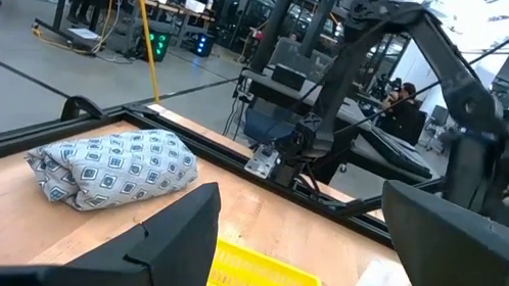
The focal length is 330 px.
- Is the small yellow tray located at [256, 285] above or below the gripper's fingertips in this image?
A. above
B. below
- B
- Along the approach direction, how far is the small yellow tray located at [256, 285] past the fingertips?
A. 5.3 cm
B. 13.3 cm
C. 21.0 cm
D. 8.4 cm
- C
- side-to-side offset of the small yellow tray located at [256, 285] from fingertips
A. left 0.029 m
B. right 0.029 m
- A
